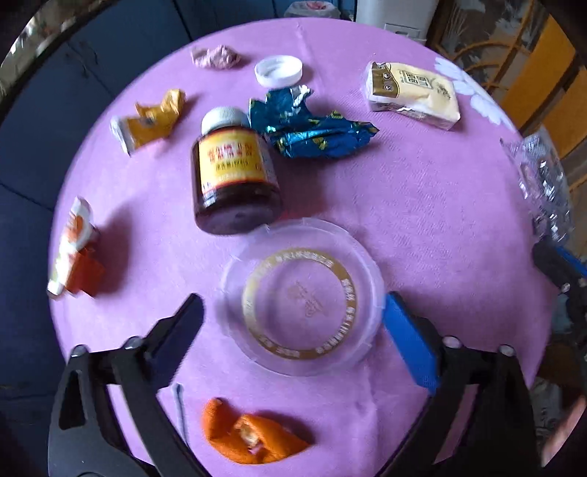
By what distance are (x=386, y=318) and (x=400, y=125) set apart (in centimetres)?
13.0

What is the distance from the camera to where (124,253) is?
13.1 cm

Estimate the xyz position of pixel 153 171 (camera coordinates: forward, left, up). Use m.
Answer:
(0.146, 0.108, 0.050)

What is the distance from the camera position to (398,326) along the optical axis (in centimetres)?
8.8

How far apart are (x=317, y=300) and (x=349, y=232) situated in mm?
41

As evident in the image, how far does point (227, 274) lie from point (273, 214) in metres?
0.044

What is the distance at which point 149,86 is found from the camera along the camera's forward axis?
184mm

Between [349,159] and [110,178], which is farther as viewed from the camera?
[110,178]

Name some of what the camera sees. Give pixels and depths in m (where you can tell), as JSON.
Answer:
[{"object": "clear round plastic lid", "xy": [300, 297]}, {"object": "purple round table", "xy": [422, 205], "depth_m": 0.121}]

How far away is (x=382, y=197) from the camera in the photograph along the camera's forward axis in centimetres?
12.4

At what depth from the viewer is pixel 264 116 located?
113mm

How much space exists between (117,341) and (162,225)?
9.7 centimetres

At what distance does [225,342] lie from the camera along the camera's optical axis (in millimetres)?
112

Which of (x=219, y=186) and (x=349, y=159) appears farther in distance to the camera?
(x=349, y=159)

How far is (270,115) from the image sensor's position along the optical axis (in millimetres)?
114

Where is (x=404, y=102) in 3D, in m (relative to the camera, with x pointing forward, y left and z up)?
(0.125, -0.078, 0.094)

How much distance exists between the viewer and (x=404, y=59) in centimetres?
15.8

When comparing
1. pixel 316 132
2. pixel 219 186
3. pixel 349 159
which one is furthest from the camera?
pixel 349 159
